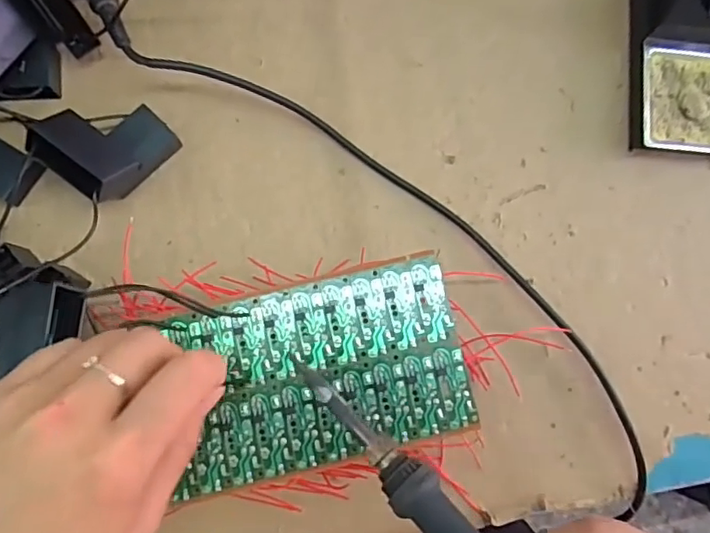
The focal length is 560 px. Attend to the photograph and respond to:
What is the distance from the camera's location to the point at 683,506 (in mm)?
1126

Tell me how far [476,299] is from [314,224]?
0.367 feet

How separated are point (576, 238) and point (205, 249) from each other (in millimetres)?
232

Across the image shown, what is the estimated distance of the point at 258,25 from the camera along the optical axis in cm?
35.8

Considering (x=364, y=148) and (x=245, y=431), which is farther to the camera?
(x=364, y=148)

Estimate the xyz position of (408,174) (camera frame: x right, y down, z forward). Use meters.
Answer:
(0.034, -0.058, 0.357)

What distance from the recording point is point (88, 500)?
18.6 centimetres

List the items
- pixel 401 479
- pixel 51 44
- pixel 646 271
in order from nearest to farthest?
pixel 401 479, pixel 51 44, pixel 646 271

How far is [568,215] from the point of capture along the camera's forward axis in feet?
1.195

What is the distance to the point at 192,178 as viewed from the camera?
1.120 feet

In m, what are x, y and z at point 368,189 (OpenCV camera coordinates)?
(0.008, -0.048, 0.353)

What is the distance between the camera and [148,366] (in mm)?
214

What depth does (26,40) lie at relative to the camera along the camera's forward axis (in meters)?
0.315

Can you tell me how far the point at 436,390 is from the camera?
0.290m

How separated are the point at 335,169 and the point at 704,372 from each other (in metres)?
0.268

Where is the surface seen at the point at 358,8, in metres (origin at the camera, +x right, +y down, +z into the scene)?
(0.002, -0.163, 0.360)

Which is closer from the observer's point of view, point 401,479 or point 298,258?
point 401,479

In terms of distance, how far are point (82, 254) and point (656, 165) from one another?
0.365m

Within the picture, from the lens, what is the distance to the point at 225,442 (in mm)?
280

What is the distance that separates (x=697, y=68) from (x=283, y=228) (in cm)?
28.5

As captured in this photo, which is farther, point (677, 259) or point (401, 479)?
point (677, 259)

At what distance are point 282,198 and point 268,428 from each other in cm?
13.7

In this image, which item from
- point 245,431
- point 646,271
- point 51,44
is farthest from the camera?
point 646,271
